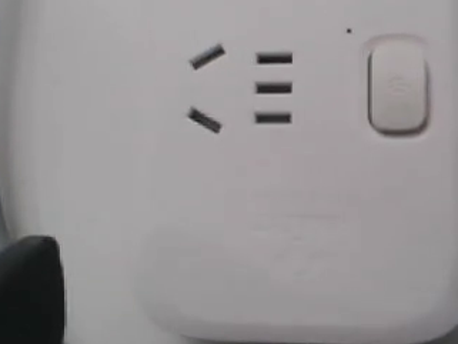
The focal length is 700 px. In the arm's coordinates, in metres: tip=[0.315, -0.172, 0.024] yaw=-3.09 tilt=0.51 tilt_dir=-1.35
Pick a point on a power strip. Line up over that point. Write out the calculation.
Power strip: at (314, 241)
Spot straight below the gripper: (304, 302)
Gap right in the image ≈ 0.003 m
Gap up in the image ≈ 0.011 m
Image right, in the arm's axes = (cos(yaw), sin(yaw)) = (cos(-3.09), sin(-3.09)) = (-0.999, -0.052)
Image up, in the arm's axes = (-sin(yaw), cos(yaw)) = (0.052, -0.999)
Move = gap right × image right + gap up × image up = 0.003 × (-0.999, -0.052) + 0.011 × (0.052, -0.999) = (-0.002, -0.011) m
Target = tip + move = (0.315, -0.172) + (-0.002, -0.011) = (0.313, -0.183) m
Length of the move = √((-0.002)² + (-0.011)²) = 0.011 m
Lined up before the move (within 0.02 m)? 0.011 < 0.02, so yes
